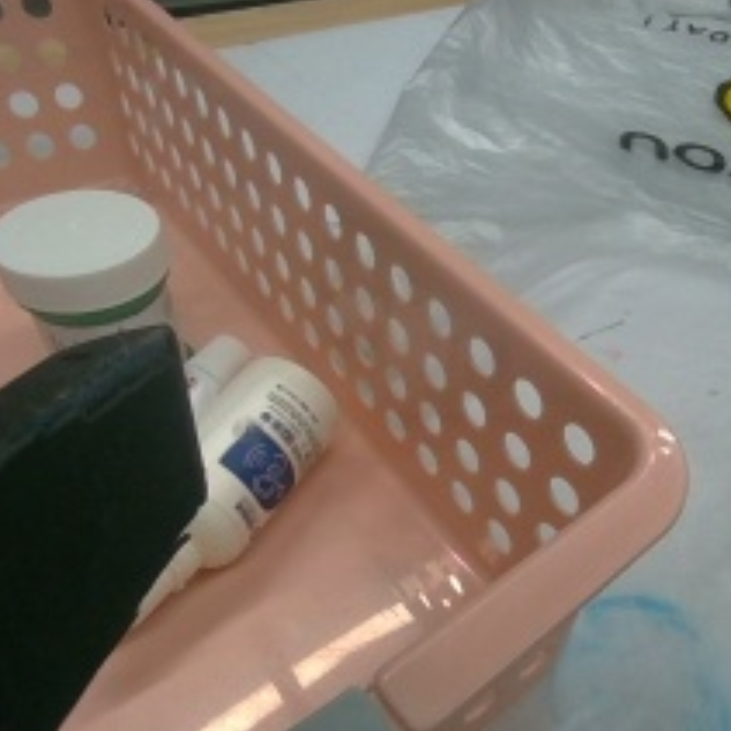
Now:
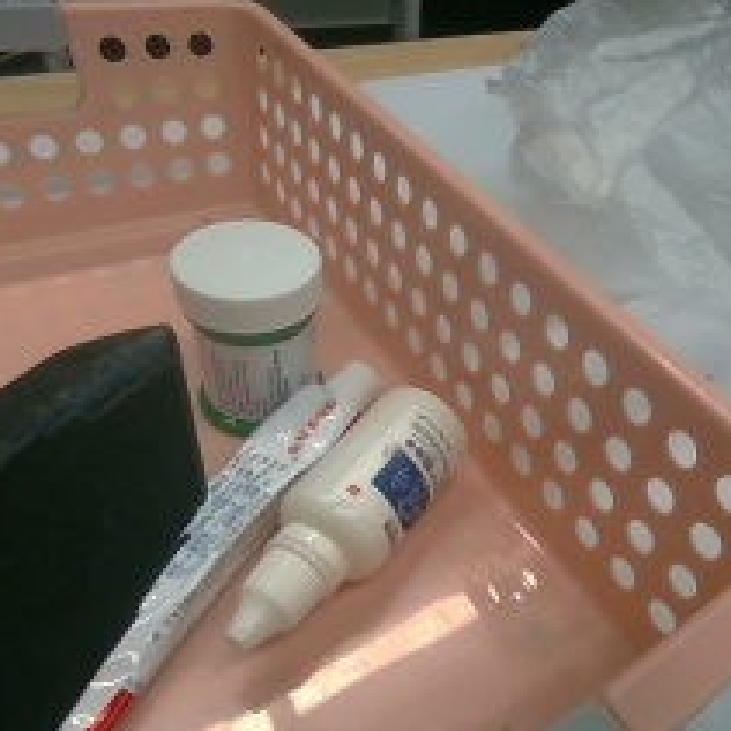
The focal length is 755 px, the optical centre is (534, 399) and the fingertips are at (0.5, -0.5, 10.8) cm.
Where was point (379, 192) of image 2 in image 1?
[228, 151]
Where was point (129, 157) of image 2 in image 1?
out of view
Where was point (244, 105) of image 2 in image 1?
[99, 70]
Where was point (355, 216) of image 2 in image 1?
[214, 181]
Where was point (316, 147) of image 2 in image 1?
[169, 108]
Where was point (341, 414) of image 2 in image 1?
[203, 390]
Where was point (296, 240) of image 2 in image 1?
[134, 209]
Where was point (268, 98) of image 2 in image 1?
[120, 59]
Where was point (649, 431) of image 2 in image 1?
[497, 382]
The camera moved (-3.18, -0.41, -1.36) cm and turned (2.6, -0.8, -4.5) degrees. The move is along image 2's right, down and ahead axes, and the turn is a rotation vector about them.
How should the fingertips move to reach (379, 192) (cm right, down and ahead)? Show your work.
In image 1: (228, 151)
Lens distortion: small
Corrected for the turn = (228, 151) rotated by (-2.6, 0.8, 4.5) degrees = (263, 167)
Disparity in x = 263 − 379 = -116 px
Pixels from centre = 263 − 534 = -271 px
Depth = (focal length × move right − pixels from centre × move ahead) / disparity = (755 × (-3.18) − (-271) × (-1.36)) / (-116) = (-2400.9 − 368.56) / (-116) = -2769.46 / (-116) = 23.9 cm
Right of the camera = (x − centre x) × depth / focal length = (379 − 534) × 23.9 / 755 = -4.9 cm
Down from the camera = (y − centre y) × depth / focal length = (192 − 399) × 23.9 / 755 = -6.6 cm
From the fingertips = (right, down, depth) − fingertips = (-4.9, -6.6, 23.9) − (0.5, -0.5, 10.8) = (-5.4, -6.1, 13.1) cm
If I closed now, would that point be between the fingertips? no
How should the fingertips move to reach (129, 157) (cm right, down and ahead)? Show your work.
In image 1: out of view, so can't triangulate
Depth by eye ≈ 28.5 cm
Right of the camera = (x − centre x) × depth / focal length = (129 − 534) × 28.5 / 755 = -15.3 cm
Down from the camera = (y − centre y) × depth / focal length = (157 − 399) × 28.5 / 755 = -9.1 cm
From the fingertips = (right, down, depth) − fingertips = (-15.3, -9.1, 28.5) − (0.5, -0.5, 10.8) = (-15.8, -8.6, 17.7) cm
If I closed now, would that point be between the fingertips? no
